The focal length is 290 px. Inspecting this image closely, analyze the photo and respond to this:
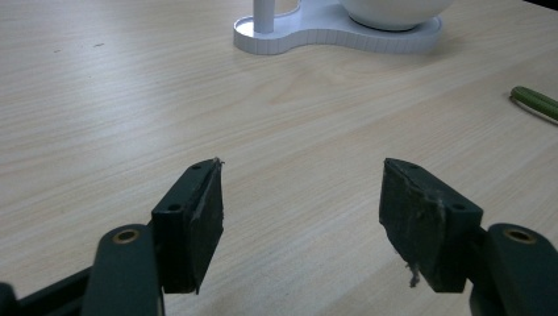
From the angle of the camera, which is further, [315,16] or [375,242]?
[315,16]

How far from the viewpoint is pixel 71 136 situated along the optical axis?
0.176m

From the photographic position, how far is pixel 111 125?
185mm

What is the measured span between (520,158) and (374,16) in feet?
0.584

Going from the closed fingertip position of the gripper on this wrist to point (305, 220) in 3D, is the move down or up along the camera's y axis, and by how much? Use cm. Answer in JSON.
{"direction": "down", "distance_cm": 2.4}

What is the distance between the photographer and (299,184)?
162 mm

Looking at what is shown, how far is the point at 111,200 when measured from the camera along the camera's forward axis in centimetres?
14.5

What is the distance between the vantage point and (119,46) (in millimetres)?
262

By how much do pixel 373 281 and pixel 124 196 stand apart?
0.421 feet

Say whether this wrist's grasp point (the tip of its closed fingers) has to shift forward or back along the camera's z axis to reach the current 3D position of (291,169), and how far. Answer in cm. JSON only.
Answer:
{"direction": "forward", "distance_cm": 5.7}

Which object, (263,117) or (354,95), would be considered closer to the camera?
(263,117)

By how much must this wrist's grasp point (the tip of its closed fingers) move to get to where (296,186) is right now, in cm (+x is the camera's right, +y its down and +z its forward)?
(0.0, 0.8, 4.8)

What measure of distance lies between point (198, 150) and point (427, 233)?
5.35 inches

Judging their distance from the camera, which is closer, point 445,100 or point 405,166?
point 405,166

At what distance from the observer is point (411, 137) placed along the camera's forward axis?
19.9 centimetres

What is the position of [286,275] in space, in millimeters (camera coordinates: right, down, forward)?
(3, 52, 125)

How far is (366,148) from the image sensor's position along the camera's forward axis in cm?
18.8

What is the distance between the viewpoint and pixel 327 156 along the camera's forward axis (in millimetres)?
180

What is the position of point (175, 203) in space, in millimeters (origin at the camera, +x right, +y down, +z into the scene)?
(-26, 11, 71)

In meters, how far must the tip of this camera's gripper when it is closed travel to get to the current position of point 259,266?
0.047

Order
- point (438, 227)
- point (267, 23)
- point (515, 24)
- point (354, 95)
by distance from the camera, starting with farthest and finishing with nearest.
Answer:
1. point (515, 24)
2. point (267, 23)
3. point (354, 95)
4. point (438, 227)

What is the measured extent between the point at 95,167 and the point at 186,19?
0.741 feet

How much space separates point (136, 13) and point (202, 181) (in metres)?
0.322

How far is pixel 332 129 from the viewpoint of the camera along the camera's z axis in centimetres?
19.9

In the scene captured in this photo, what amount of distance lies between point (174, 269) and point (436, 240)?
0.065m

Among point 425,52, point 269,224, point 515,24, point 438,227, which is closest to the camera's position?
point 438,227

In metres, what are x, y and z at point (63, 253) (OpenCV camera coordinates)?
(-0.095, 0.042, 0.124)
